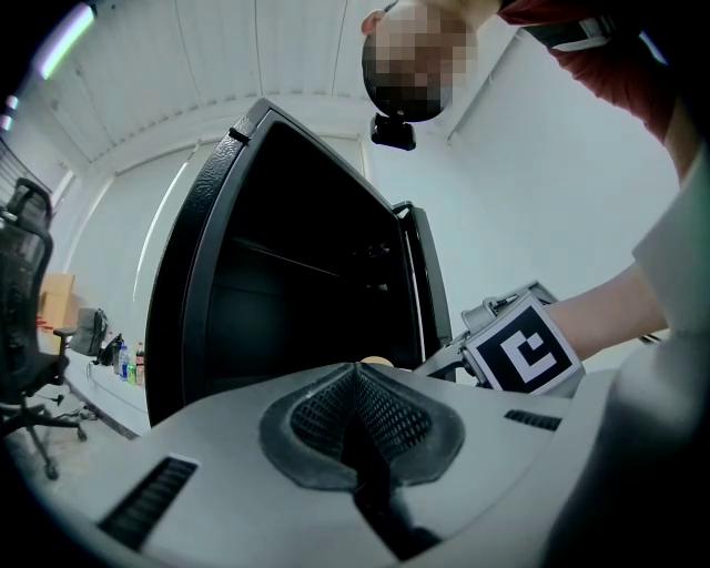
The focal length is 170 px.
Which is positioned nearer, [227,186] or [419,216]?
[227,186]

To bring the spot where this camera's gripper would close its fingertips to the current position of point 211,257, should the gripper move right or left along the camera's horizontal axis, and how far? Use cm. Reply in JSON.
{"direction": "left", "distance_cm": 11.0}

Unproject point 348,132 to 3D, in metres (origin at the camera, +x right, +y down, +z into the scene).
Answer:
(-0.059, -1.586, 1.408)

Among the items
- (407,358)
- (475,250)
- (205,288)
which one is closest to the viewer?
(205,288)

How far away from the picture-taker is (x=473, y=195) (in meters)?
1.175

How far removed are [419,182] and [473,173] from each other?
2.379 feet

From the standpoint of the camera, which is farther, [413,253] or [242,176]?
[413,253]

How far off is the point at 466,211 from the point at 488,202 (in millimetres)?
360

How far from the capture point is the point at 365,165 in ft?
4.106

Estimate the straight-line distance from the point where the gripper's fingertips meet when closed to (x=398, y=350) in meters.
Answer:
0.264

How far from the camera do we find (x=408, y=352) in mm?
328

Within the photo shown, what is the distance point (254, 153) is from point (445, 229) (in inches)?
47.04

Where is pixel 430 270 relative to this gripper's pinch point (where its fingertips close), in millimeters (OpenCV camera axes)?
(166, -83, 251)

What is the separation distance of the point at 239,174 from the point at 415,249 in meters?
0.364

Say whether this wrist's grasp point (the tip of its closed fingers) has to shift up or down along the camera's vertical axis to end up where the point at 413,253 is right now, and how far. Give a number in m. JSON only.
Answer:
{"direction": "up", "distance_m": 0.125}

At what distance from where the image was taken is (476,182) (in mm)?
1227

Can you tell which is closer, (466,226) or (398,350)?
(398,350)

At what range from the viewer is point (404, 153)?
46.99 inches

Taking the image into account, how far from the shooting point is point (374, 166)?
121.6 cm

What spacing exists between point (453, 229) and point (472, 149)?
4.413 feet

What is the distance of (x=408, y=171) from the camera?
3.754ft

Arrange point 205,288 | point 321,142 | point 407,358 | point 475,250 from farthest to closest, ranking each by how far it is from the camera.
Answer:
1. point 475,250
2. point 407,358
3. point 321,142
4. point 205,288

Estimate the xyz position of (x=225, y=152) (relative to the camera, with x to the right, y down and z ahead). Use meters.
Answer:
(-0.122, -0.124, 0.110)

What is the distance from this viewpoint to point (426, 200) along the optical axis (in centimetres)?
108.9

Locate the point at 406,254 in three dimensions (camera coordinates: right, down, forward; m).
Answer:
(0.123, -0.068, 0.383)

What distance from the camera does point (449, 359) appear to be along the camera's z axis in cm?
17.3

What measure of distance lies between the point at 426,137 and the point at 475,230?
1.131m
